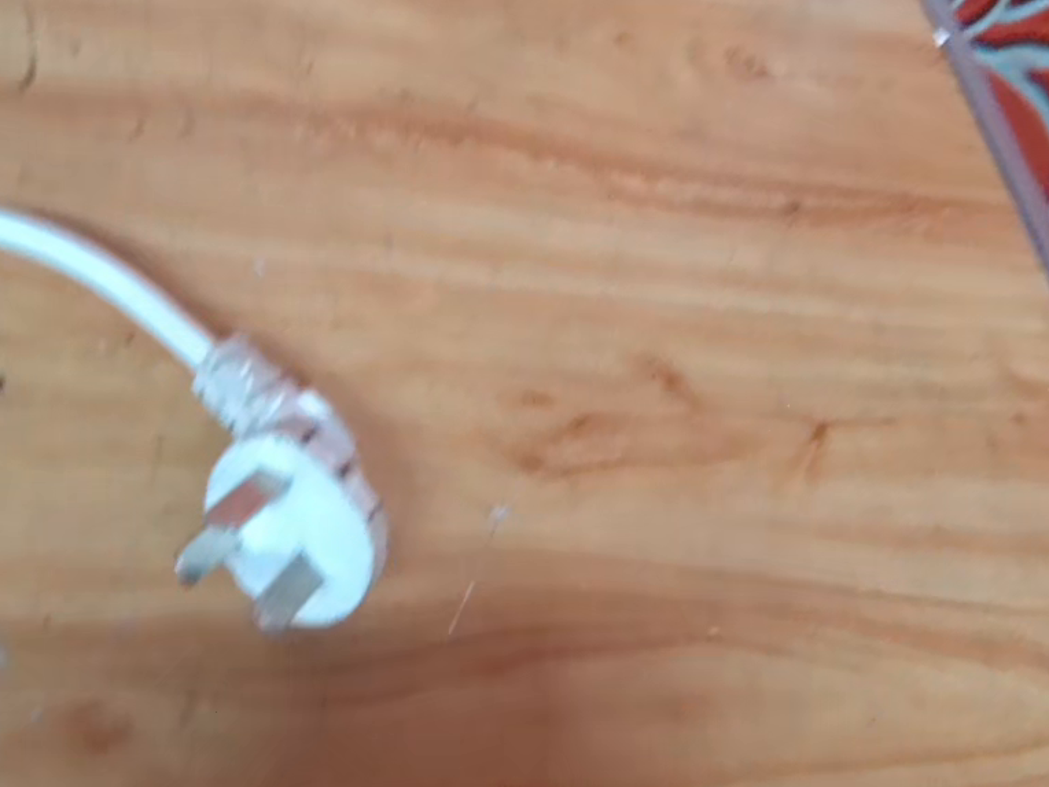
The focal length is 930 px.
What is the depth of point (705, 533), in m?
0.204
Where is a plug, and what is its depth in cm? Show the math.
Pixel: (289, 502)
Endpoints: (274, 631), (299, 385)
Apparent size = √((299 - 274)² + (631 - 385)²) = 247 px
Physical size ≈ 4.3 cm
Distance = focal length × physical size / apparent size = 930 × 4.3 / 247 = 16.2 cm
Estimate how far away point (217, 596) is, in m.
0.166
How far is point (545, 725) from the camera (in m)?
0.173
